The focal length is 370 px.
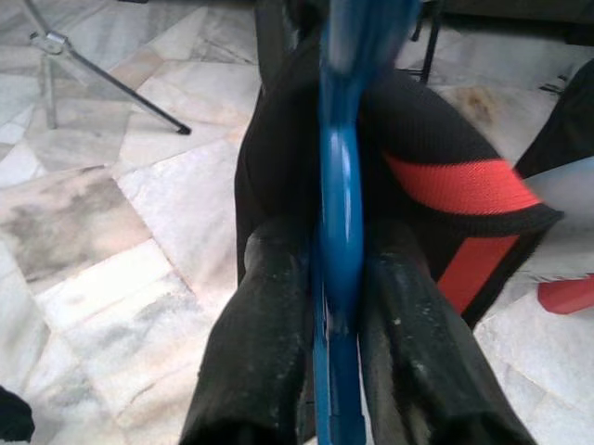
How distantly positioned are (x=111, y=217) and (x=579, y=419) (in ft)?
3.74

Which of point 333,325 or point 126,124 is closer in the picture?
point 333,325

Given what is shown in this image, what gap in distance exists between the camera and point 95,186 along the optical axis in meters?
0.99

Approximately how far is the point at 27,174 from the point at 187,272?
56.7 centimetres

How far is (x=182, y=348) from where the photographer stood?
808 millimetres

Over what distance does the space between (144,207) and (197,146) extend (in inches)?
8.70

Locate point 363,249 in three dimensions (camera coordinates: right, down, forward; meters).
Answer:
(0.015, 0.005, 0.081)

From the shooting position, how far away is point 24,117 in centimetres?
111.0

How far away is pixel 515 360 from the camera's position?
795mm

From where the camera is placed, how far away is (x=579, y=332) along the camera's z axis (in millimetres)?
815

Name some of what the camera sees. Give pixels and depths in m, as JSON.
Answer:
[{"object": "blue bar", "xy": [340, 185], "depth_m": 0.077}]

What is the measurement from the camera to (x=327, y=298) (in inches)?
3.19

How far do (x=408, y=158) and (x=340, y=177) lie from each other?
0.061ft

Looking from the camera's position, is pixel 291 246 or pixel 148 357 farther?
pixel 148 357

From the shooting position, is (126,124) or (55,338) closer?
(55,338)

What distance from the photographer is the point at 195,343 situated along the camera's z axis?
32.01 inches

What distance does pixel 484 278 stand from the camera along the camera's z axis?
103mm

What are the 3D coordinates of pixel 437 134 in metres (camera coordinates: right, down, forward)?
(0.031, -0.020, 0.082)
